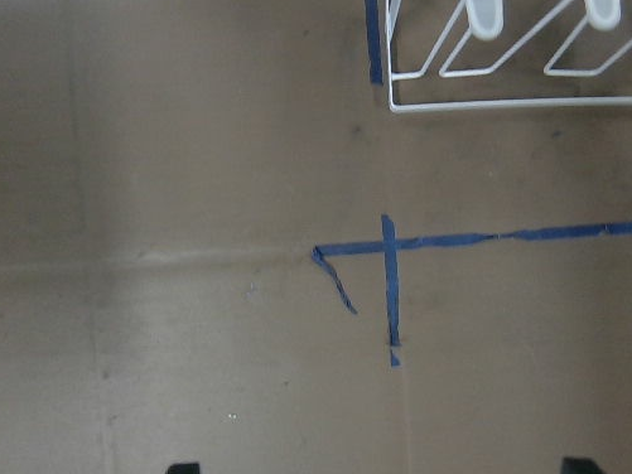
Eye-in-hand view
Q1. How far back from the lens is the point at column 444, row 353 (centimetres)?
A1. Approx. 48.2 centimetres

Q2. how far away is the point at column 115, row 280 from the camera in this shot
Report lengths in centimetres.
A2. Approx. 49.4 centimetres

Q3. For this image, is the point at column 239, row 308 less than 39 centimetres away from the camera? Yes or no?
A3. No

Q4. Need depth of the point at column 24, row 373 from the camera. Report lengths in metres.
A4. Approx. 0.495 metres

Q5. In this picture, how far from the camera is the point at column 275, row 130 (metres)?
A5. Approx. 0.492 metres

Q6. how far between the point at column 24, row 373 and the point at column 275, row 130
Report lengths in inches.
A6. Approx. 11.5 inches

